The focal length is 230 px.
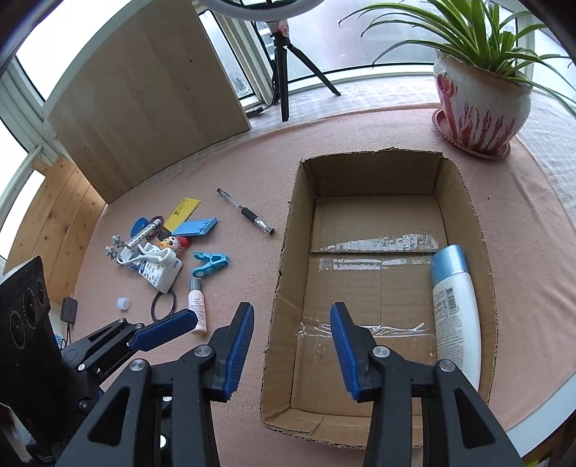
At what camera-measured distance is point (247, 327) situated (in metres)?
0.103

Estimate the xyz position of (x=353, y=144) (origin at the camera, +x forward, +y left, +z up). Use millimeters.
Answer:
(326, -101, 141)

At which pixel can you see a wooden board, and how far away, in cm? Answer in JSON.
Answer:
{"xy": [143, 95], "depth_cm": 36.1}

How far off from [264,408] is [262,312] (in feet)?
0.377

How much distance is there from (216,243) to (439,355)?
29.6 centimetres

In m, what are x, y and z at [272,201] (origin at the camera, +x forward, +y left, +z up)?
(0.312, 0.021, 0.044)

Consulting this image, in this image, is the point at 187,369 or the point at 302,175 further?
the point at 302,175

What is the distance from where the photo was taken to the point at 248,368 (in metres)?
0.204

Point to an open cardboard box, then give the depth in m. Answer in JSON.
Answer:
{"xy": [290, 230], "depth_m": 0.203}

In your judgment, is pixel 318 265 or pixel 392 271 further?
pixel 318 265

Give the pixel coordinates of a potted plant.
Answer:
(481, 102)

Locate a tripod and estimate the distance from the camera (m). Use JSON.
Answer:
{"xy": [282, 69], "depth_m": 0.357}

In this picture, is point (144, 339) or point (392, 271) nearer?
point (144, 339)

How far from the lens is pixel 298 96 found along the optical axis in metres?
0.486

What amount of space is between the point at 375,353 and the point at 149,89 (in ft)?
1.888

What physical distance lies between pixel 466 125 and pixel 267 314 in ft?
1.188

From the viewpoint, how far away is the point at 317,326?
0.662ft

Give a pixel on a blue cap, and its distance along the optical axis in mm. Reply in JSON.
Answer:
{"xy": [449, 264], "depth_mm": 155}

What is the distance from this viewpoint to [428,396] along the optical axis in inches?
2.18

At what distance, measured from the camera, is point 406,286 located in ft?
0.635

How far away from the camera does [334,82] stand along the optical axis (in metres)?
0.471

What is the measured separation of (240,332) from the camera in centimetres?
9.3
